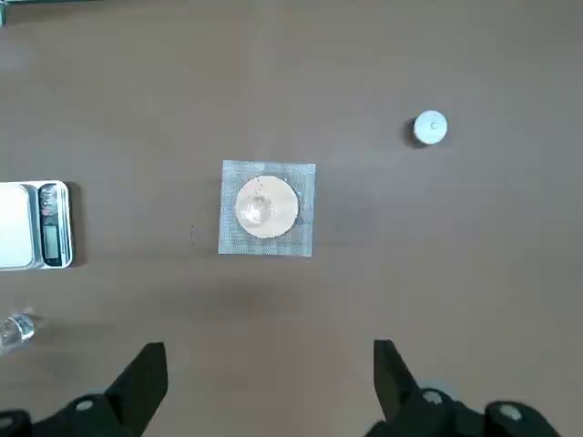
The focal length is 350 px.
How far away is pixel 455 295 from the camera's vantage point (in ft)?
1.947

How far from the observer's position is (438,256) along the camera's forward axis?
1.938 ft

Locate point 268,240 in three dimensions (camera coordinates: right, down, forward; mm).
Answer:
(-33, 28, 475)

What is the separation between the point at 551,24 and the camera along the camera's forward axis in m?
0.564

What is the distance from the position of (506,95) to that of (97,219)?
71.8 centimetres

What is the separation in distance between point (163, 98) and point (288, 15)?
249 mm

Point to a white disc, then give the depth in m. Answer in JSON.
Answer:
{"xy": [265, 208], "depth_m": 0.465}

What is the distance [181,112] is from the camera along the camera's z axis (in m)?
0.592

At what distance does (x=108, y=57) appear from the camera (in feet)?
1.938

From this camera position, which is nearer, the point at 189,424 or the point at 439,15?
the point at 439,15

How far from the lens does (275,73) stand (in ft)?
1.913

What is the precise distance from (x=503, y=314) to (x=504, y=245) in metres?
0.118

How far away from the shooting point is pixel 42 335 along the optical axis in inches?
24.49

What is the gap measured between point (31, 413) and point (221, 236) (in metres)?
0.519

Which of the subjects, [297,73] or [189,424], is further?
[189,424]

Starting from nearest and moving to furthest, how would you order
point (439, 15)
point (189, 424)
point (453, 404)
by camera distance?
point (453, 404), point (439, 15), point (189, 424)

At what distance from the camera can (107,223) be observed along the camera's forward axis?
607mm

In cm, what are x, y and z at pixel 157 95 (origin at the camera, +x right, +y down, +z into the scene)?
(-22.8, -21.1, 59.2)
